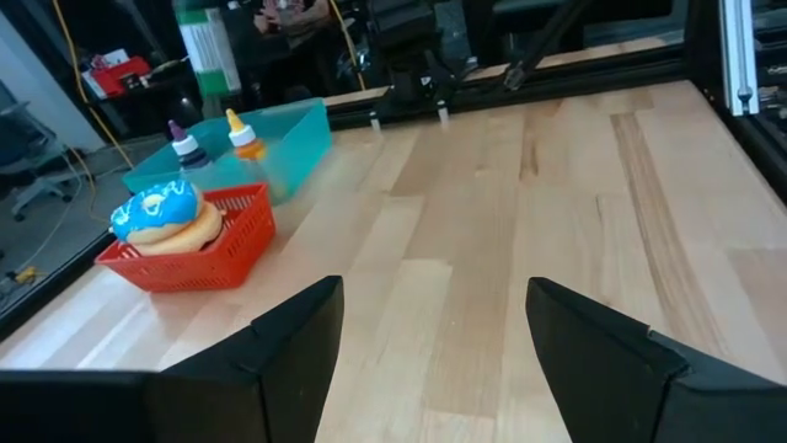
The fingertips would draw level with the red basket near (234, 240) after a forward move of 0.250 metres.
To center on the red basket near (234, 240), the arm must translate left.
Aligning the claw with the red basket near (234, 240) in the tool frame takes 0.165 metres to the left and 0.086 metres down.
